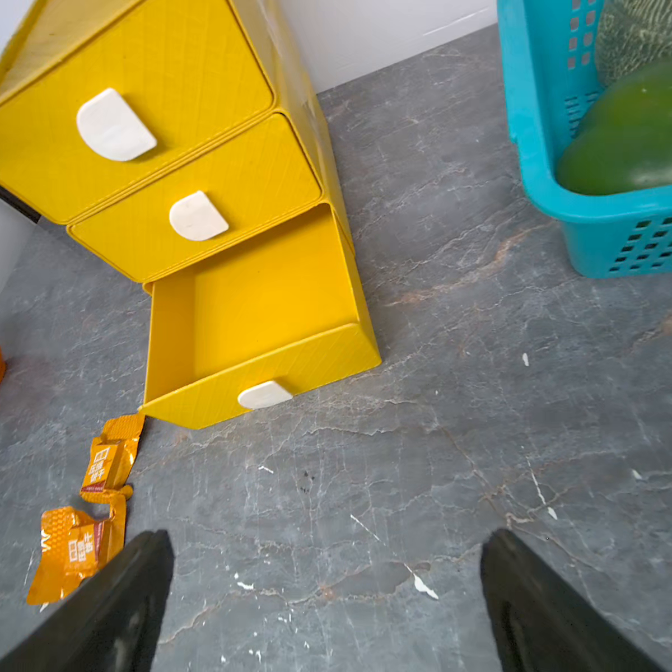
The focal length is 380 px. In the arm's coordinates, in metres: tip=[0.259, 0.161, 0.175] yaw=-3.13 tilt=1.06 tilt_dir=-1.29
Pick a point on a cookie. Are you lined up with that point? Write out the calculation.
Cookie: at (74, 549)
Going straight down, the gripper lands at: (443, 564)
Gap right in the picture ≈ -0.297 m
Gap up in the picture ≈ 0.008 m
Picture right, in the arm's axes = (cos(yaw), sin(yaw)) = (cos(-3.13), sin(-3.13)) = (-1.000, -0.012)
Picture up, in the arm's axes = (-sin(yaw), cos(yaw)) = (0.012, -1.000)
Move = gap right × picture right + gap up × picture up = -0.297 × (-1.000, -0.012) + 0.008 × (0.012, -1.000) = (0.297, -0.004) m
Goal = tip + move = (0.259, 0.161) + (0.297, -0.004) = (0.556, 0.157) m
Distance to move = √(0.297² + (-0.004)²) = 0.297 m
Lined up (within 0.02 m)? 0.297 ≥ 0.02, so no
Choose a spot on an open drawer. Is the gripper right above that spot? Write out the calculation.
Open drawer: at (252, 325)
Going straight down, the gripper lands at: (443, 564)
Gap right in the picture ≈ -0.151 m
Gap up in the picture ≈ 0.187 m
Picture right, in the arm's axes = (cos(yaw), sin(yaw)) = (cos(-3.13), sin(-3.13)) = (-1.000, -0.012)
Picture up, in the arm's axes = (-sin(yaw), cos(yaw)) = (0.012, -1.000)
Move = gap right × picture right + gap up × picture up = -0.151 × (-1.000, -0.012) + 0.187 × (0.012, -1.000) = (0.153, -0.185) m
Goal = tip + move = (0.259, 0.161) + (0.153, -0.185) = (0.412, -0.024) m
Distance to move = √(0.153² + (-0.185)²) = 0.240 m
Lined up (within 0.02 m)? 0.240 ≥ 0.02, so no
